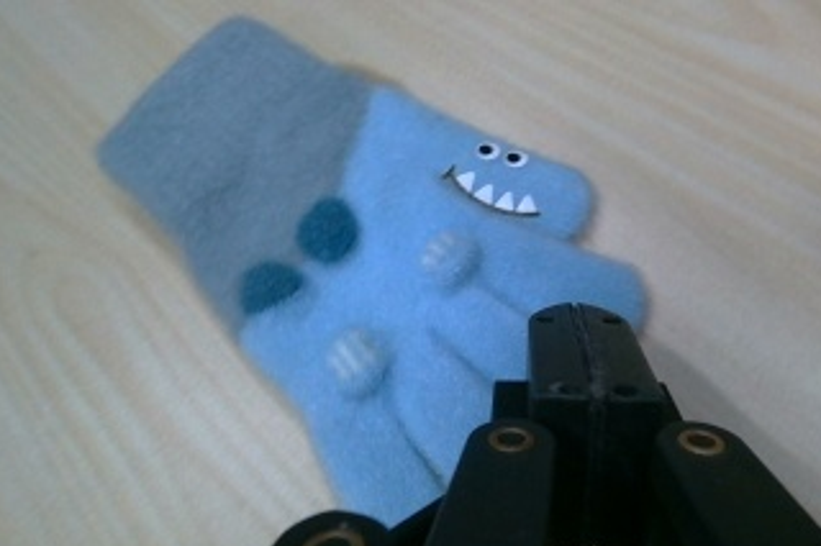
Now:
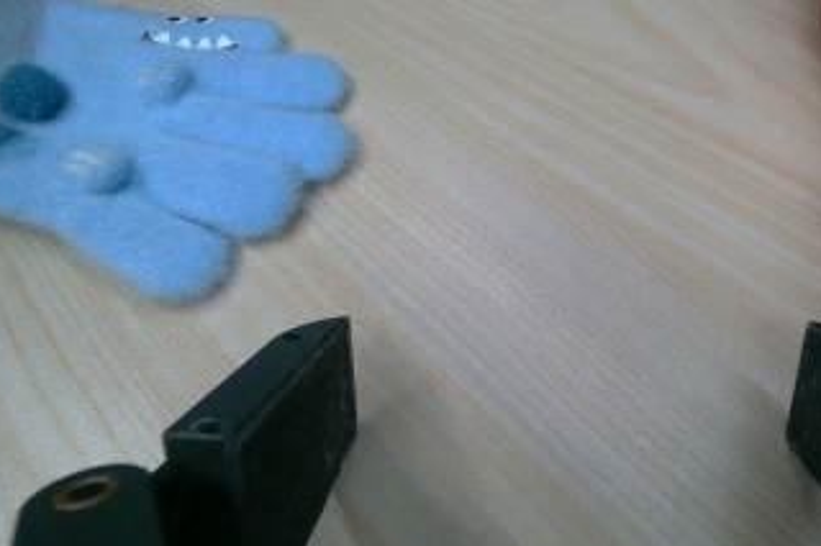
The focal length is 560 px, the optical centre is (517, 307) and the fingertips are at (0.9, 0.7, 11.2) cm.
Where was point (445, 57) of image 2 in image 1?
[486, 25]
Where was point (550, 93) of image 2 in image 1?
[594, 56]
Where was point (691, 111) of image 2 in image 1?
[741, 63]
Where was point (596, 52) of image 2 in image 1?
[639, 3]
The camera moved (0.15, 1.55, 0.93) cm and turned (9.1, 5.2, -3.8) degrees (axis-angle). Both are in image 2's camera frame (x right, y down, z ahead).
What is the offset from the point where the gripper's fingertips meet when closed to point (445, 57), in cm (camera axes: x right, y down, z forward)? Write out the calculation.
In image 1: (486, 25)
Lens distortion: small
Corrected for the turn = (486, 25) rotated by (-9.1, -5.2, 3.8) degrees = (453, 124)
Shift in y = 124 − 57 = 67 px
Pixels from centre = 124 − 307 = -183 px
Depth = (focal length × move down − pixels from centre × move ahead) / shift = (560 × 1.55 − (-183) × 0.93) / 67 = (868 − (-170.19)) / 67 = 1038.19 / 67 = 15.5 cm
Right of the camera = (x − centre x) × depth / focal length = (445 − 517) × 15.5 / 560 = -2.0 cm
Down from the camera = (y − centre y) × depth / focal length = (57 − 307) × 15.5 / 560 = -6.9 cm
Offset = (right, down, depth) − fingertips = (-2.0, -6.9, 15.5) − (0.9, 0.7, 11.2) = (-2.9, -7.6, 4.3) cm
Between the fingers? no
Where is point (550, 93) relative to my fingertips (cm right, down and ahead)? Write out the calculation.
In image 1: (594, 56)
Lens distortion: small
Corrected for the turn = (594, 56) rotated by (-9.1, -5.2, 3.8) degrees = (552, 162)
Shift in y = 162 − 93 = 69 px
Pixels from centre = 162 − 307 = -145 px
Depth = (focal length × move down − pixels from centre × move ahead) / shift = (560 × 1.55 − (-145) × 0.93) / 69 = (868 − (-134.85)) / 69 = 1002.85 / 69 = 14.5 cm
Right of the camera = (x − centre x) × depth / focal length = (550 − 517) × 14.5 / 560 = 0.9 cm
Down from the camera = (y − centre y) × depth / focal length = (93 − 307) × 14.5 / 560 = -5.5 cm
Offset = (right, down, depth) − fingertips = (0.9, -5.5, 14.5) − (0.9, 0.7, 11.2) = (0.0, -6.2, 3.3) cm
Between the fingers? no
